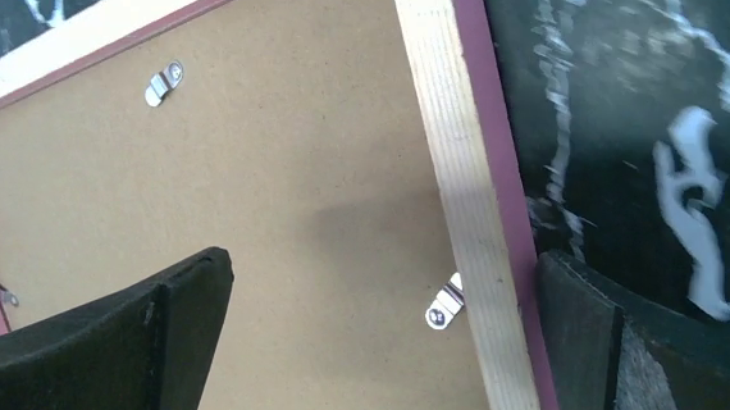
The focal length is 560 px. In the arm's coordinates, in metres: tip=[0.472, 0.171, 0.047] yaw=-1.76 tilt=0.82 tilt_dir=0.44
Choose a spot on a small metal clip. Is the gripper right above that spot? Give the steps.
Small metal clip: pixel (164, 82)
Going straight down, the gripper lands at: (430, 234)
Offset right in the picture ≈ -0.111 m
Offset up in the picture ≈ 0.044 m
Picture right, in the arm's axes = (cos(yaw), sin(yaw)) = (cos(-1.76), sin(-1.76)) = (-0.188, -0.982)
Picture up, in the arm's axes = (-sin(yaw), cos(yaw)) = (0.982, -0.188)
Move = offset right × picture right + offset up × picture up = -0.111 × (-0.188, -0.982) + 0.044 × (0.982, -0.188) = (0.064, 0.101) m
Goal = tip + move = (0.472, 0.171) + (0.064, 0.101) = (0.536, 0.272) m
Distance to move = √(0.064² + 0.101²) = 0.120 m
Lined up (within 0.02 m)? 0.120 ≥ 0.02, so no
